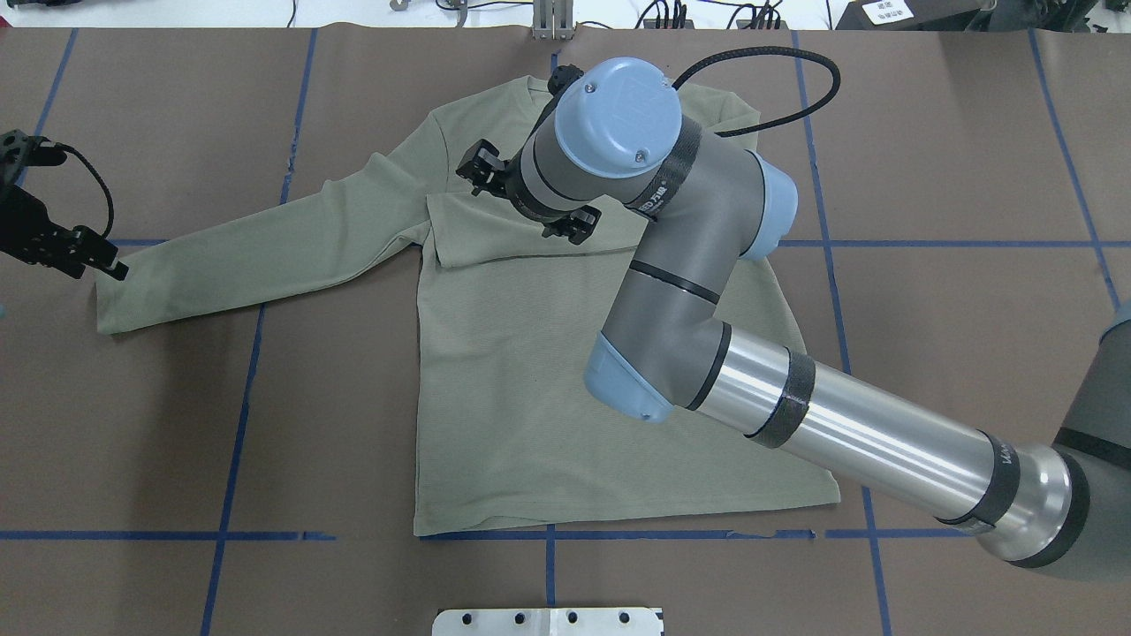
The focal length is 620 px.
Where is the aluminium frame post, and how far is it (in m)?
(551, 19), 0.991 m
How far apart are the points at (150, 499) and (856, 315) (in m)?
0.952
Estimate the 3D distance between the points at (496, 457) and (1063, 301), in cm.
82.2
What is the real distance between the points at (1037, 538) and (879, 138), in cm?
70.1
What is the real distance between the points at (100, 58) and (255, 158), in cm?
35.5
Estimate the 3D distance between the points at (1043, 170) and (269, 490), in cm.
120.2
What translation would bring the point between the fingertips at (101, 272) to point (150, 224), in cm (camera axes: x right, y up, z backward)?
3.2, 7.3, -5.3
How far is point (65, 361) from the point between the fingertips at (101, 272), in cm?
12.6
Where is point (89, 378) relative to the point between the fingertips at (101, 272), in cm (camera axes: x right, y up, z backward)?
0.3, -14.2, 2.4
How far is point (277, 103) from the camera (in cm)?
98.1
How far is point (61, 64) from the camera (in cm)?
100.2
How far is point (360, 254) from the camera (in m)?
0.887
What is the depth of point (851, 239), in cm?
90.4
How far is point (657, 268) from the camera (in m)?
0.462
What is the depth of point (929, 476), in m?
0.454
